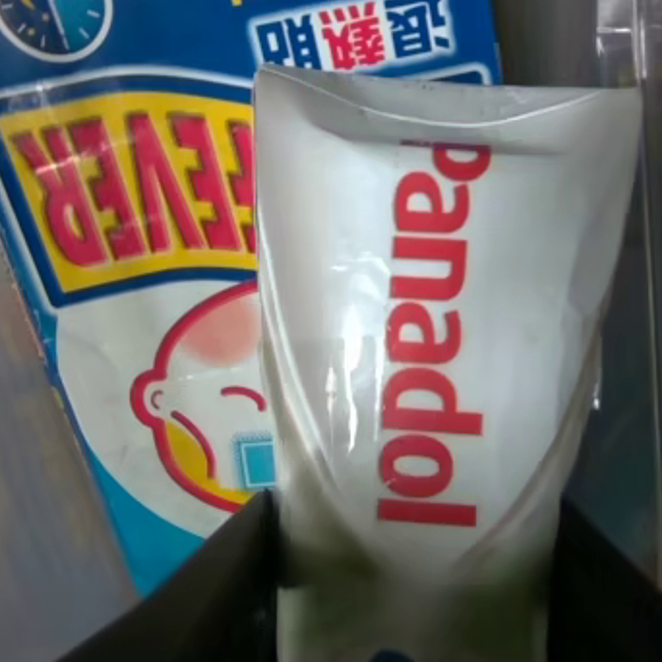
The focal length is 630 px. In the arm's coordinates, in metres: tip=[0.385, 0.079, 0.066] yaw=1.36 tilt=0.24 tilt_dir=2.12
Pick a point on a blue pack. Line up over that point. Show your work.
Blue pack: at (93, 59)
Where the gripper would land: (407, 541)
Error right in the image: about -0.050 m
Error up in the image: about 0.072 m
Image right, in the arm's axes = (cos(yaw), sin(yaw)) = (cos(1.36), sin(1.36)) = (0.209, 0.978)
Image up, in the arm's axes = (-sin(yaw), cos(yaw)) = (-0.978, 0.209)
Move = error right * image right + error up * image up = -0.050 * (0.209, 0.978) + 0.072 * (-0.978, 0.209) = (-0.081, -0.034) m
Goal = tip + move = (0.385, 0.079) + (-0.081, -0.034) = (0.304, 0.045) m
Length of the move = sqrt((-0.081)^2 + (-0.034)^2) = 0.088 m
Already lined up (within 0.02 m)? 0.088 >= 0.02, so no
